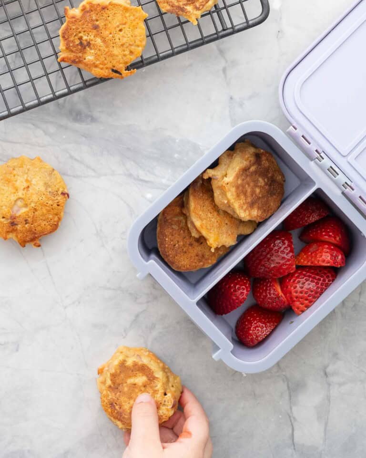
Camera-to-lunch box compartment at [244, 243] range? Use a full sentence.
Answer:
The lunch box compartment at [244, 243] lies at roughly 21.4 inches from the camera.
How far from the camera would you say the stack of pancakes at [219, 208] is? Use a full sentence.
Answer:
Along the camera's viewing axis, the stack of pancakes at [219, 208] is 20.9 inches out.
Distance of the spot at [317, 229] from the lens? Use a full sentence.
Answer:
From the lens, the spot at [317, 229] is about 21.3 inches away.
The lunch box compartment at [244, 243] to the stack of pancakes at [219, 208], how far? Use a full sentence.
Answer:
The estimated distance from the stack of pancakes at [219, 208] to the lunch box compartment at [244, 243] is 1.3 inches.
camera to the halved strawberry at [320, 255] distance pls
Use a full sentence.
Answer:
In this image, the depth of the halved strawberry at [320, 255] is roughly 20.8 inches.
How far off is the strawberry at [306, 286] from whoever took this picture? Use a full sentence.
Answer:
The distance from the camera to the strawberry at [306, 286] is 21.0 inches.
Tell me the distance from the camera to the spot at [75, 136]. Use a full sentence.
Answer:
The spot at [75, 136] appears at a camera distance of 21.9 inches.
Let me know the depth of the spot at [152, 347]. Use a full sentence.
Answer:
The spot at [152, 347] has a depth from the camera of 22.5 inches.
